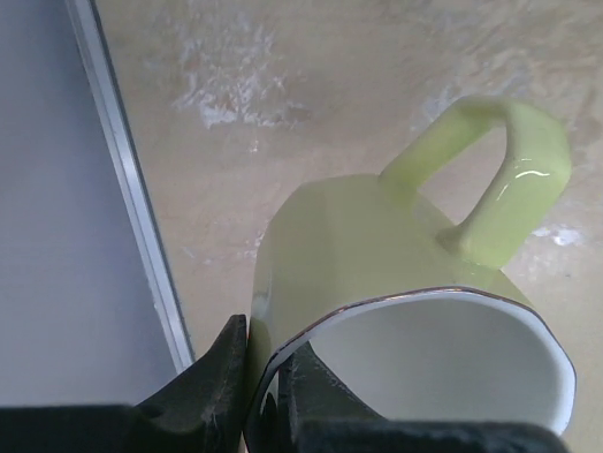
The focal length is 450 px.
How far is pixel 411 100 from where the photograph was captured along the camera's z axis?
29.8 cm

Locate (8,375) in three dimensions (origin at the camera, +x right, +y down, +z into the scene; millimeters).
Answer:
(-144, 73, 211)

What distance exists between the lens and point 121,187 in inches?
12.77

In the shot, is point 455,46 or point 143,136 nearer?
point 455,46

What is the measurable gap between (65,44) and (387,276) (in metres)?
0.293

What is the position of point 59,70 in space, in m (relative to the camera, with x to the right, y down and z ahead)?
(-0.159, -0.102, 0.295)

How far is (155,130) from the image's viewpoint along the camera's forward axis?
0.308 m

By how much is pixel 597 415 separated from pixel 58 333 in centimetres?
41.4

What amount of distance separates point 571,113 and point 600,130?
0.024 metres

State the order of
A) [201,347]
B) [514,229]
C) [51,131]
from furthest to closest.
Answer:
[201,347]
[51,131]
[514,229]

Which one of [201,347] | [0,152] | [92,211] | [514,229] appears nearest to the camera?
[514,229]

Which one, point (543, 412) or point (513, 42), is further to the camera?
point (513, 42)

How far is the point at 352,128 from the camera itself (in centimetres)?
30.4

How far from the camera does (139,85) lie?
0.984 ft

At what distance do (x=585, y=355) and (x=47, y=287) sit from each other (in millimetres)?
387

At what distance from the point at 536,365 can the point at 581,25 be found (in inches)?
9.98

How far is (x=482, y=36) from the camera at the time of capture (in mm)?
286

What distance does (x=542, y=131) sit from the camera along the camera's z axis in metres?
0.103

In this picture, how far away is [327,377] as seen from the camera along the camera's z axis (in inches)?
3.56

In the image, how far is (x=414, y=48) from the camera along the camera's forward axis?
29.0cm

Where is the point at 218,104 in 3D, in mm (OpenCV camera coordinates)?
(-56, -81, 302)

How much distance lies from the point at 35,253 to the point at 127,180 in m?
0.094

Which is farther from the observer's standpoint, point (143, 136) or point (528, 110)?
point (143, 136)
